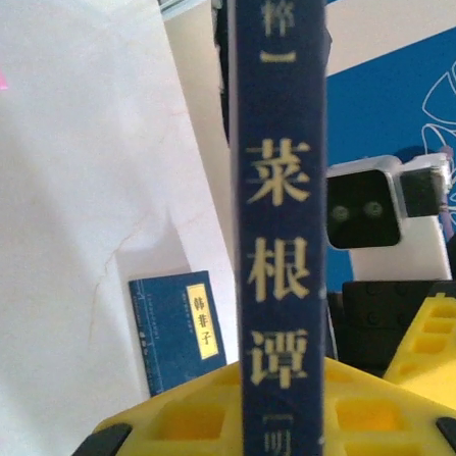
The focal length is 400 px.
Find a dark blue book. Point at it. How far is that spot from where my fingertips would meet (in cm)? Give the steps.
Where the fingertips would meet: pixel (282, 378), depth ≈ 9.4 cm
Dark blue book: pixel (276, 36), depth ≈ 4.6 cm
Forward = object depth − fingertip depth = 4.6 − 9.4 = -4.8 cm
Right of the fingertips ≈ -0.1 cm
Down from the fingertips ≈ -5.7 cm
Total distance = √(forward² + right² + down²) = √((-4.8)² + (-0.1)² + (-5.7)²) = 7.5 cm
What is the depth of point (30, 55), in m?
0.384
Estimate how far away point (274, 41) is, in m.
0.046
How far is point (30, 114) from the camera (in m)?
0.366
